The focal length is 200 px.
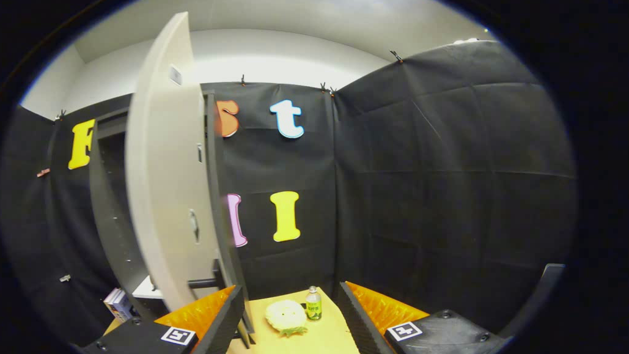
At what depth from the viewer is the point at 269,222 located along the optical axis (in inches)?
39.52

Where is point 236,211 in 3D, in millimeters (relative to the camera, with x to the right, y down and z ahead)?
(-382, 189, 923)

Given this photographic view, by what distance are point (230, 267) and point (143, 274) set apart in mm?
404

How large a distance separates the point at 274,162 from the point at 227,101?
46.1 cm

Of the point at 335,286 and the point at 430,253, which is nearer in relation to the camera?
the point at 430,253

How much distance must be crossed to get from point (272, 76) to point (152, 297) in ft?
4.492

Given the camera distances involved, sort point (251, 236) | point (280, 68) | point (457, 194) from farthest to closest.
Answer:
1. point (280, 68)
2. point (251, 236)
3. point (457, 194)

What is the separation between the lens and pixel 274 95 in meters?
1.063

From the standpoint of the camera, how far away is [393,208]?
894mm

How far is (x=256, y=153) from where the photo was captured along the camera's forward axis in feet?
3.247

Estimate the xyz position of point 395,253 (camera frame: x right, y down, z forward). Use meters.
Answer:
(0.407, 0.409, 0.859)

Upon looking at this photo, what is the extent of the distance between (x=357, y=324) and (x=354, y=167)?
1061mm

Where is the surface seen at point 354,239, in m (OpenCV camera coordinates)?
(0.241, 0.414, 1.107)

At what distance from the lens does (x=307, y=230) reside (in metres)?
1.111

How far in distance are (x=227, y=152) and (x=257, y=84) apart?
0.505 meters

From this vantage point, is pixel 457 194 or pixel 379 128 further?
pixel 379 128

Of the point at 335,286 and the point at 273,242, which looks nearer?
the point at 273,242

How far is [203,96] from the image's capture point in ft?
1.361

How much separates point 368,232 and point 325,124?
0.768 meters

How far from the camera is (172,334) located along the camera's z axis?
0.044 metres

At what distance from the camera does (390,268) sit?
2.857 feet

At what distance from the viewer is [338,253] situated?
3.851ft

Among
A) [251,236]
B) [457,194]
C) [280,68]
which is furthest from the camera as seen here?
[280,68]
